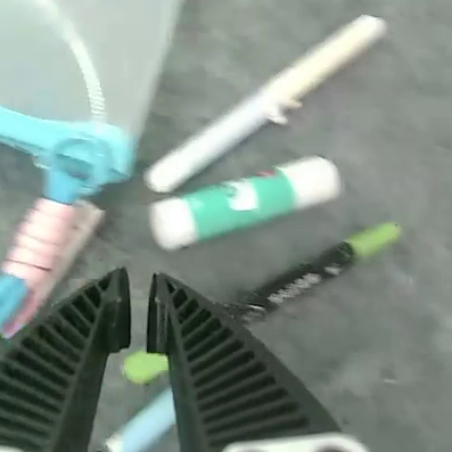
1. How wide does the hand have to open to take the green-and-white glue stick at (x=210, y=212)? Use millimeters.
~20 mm
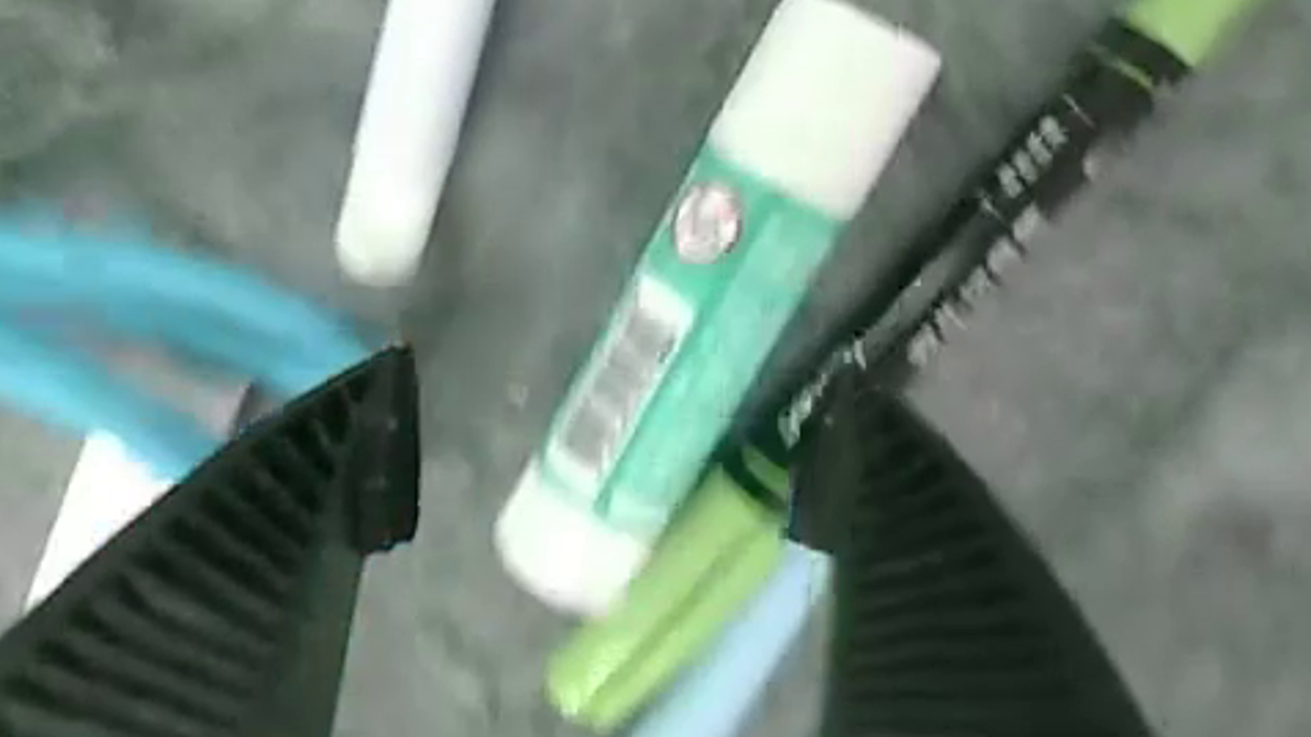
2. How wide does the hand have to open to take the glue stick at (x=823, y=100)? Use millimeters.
~19 mm
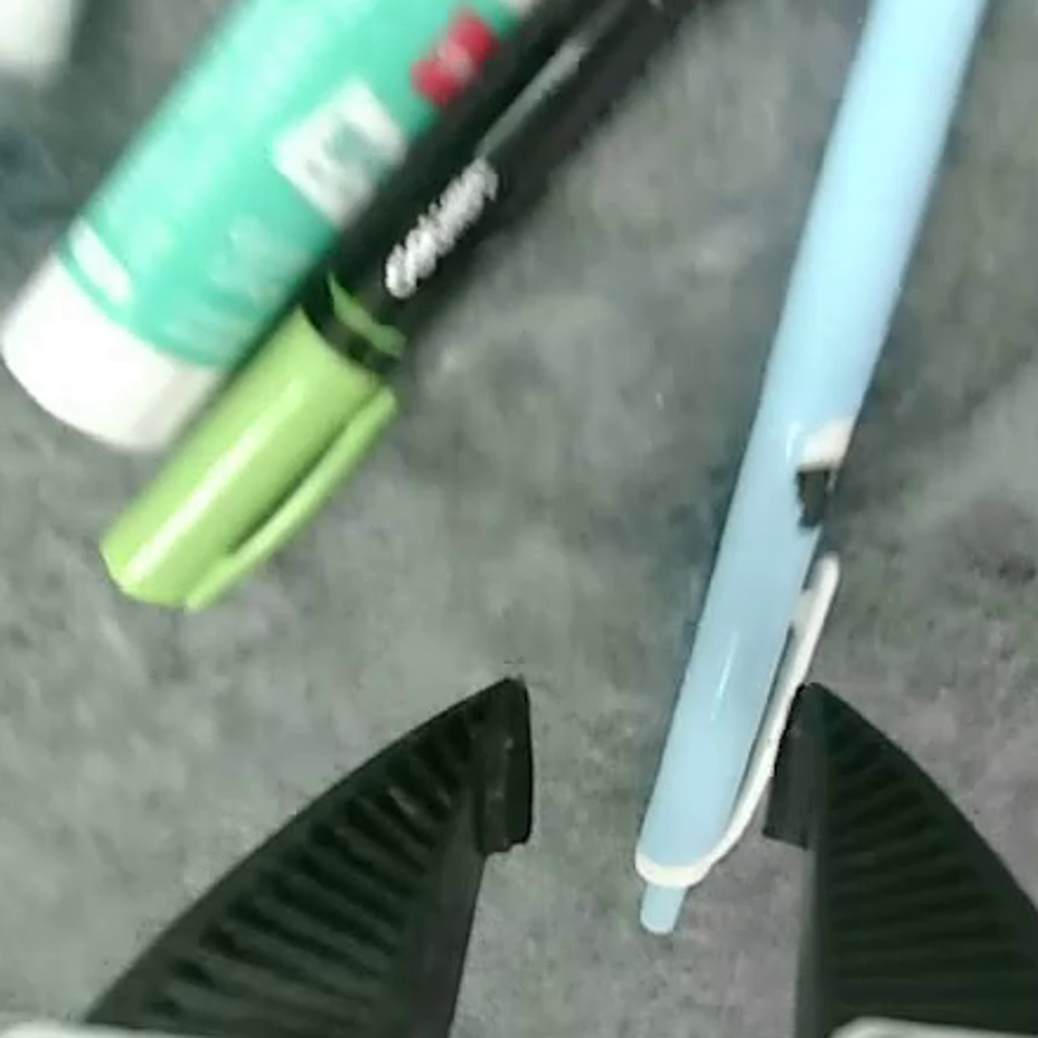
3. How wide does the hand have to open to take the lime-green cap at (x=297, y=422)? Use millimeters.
~15 mm
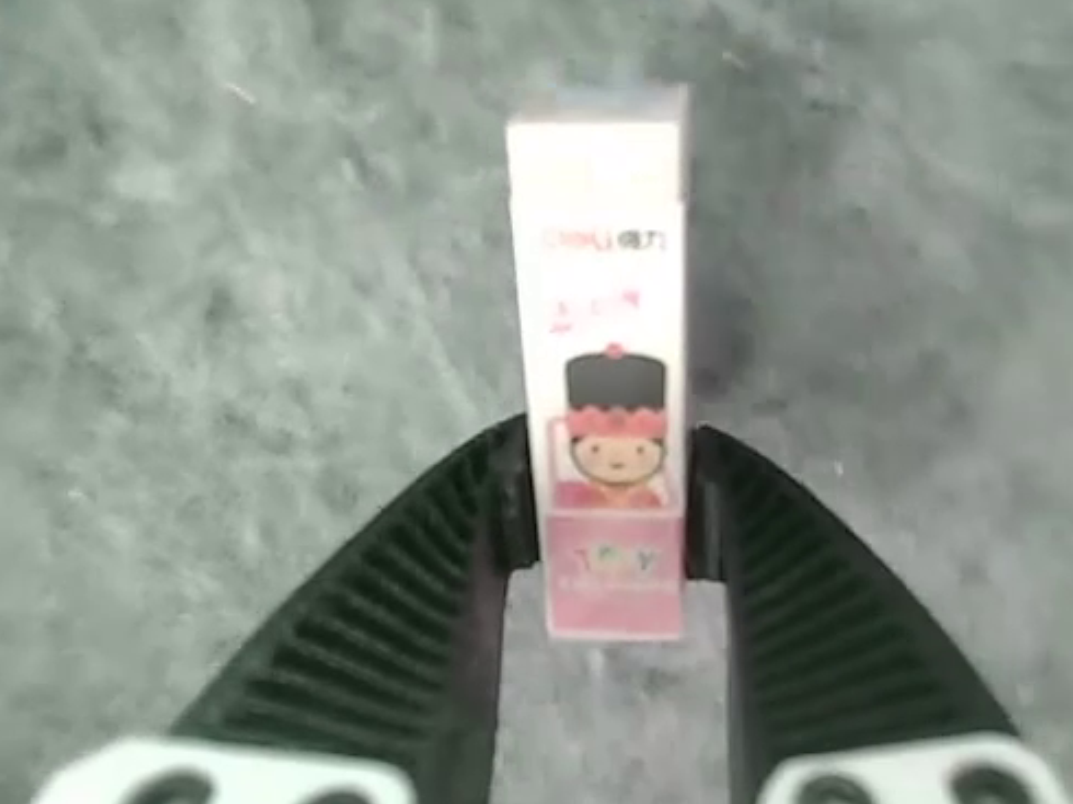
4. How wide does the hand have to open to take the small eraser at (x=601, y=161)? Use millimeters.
~18 mm
